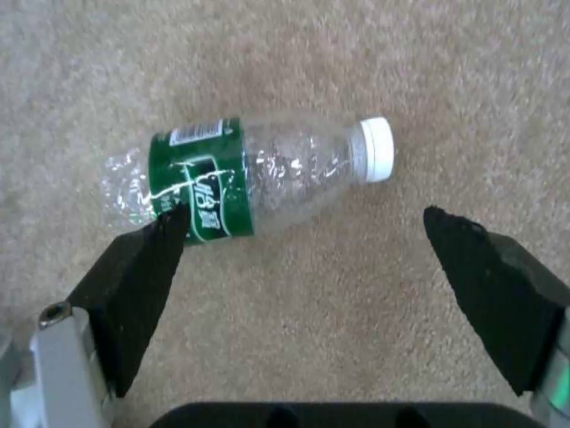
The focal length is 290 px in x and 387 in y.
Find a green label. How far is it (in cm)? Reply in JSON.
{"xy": [196, 161], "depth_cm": 16.2}
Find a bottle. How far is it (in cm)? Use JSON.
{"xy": [252, 176], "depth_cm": 16.7}
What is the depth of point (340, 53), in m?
0.21
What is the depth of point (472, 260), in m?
0.10
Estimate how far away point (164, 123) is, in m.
0.22
